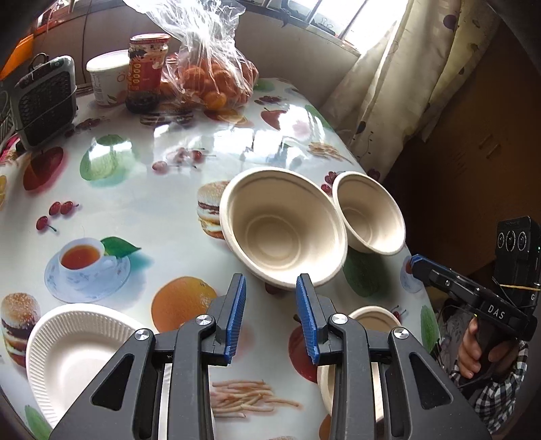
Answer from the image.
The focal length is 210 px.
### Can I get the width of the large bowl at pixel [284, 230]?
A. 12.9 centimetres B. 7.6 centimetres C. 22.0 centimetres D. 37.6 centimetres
A.

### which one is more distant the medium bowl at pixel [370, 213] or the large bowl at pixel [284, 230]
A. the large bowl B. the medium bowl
B.

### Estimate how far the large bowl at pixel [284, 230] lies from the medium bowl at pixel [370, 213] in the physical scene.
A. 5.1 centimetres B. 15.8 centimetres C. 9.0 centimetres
B.

